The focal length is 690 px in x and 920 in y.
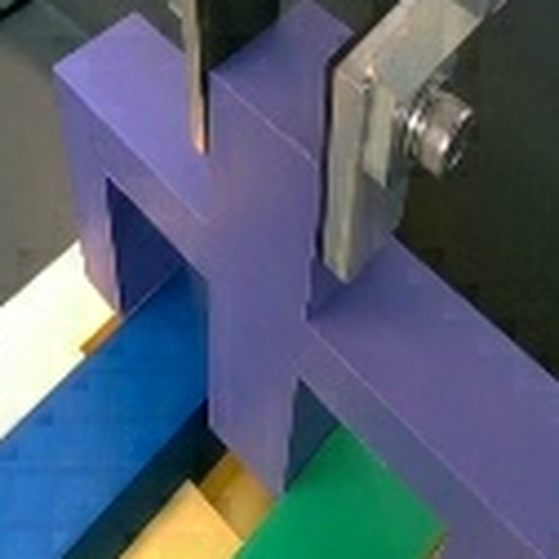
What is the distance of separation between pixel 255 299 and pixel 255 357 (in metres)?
0.016

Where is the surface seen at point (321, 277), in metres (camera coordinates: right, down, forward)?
(0.009, 0.000, 0.153)

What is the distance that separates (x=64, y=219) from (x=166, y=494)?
0.186m

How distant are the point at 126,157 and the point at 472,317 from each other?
0.093 m

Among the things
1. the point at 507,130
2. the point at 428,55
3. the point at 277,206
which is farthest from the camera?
the point at 507,130

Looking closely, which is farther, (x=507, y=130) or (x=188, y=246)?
(x=507, y=130)

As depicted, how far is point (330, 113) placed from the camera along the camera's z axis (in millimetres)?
122

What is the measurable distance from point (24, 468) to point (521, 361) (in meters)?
0.142

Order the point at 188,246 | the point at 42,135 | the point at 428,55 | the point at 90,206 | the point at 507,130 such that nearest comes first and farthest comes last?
1. the point at 428,55
2. the point at 188,246
3. the point at 90,206
4. the point at 507,130
5. the point at 42,135

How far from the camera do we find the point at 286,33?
0.503ft

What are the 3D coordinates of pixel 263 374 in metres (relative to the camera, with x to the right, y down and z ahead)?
(-0.004, 0.019, 0.180)

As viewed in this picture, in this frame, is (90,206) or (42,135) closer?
(90,206)

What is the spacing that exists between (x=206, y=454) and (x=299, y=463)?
4.6cm

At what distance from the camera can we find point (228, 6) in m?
0.143

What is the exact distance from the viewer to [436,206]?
0.320 metres

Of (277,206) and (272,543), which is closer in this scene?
(277,206)

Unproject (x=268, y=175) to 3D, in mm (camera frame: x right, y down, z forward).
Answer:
(-2, -16, 144)

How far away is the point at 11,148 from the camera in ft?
1.325

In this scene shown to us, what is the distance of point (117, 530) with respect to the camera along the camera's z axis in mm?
208

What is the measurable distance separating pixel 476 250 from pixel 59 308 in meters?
0.180

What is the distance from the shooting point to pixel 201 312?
23.7 centimetres

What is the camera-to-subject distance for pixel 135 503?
21.1 cm

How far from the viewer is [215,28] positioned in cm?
14.3
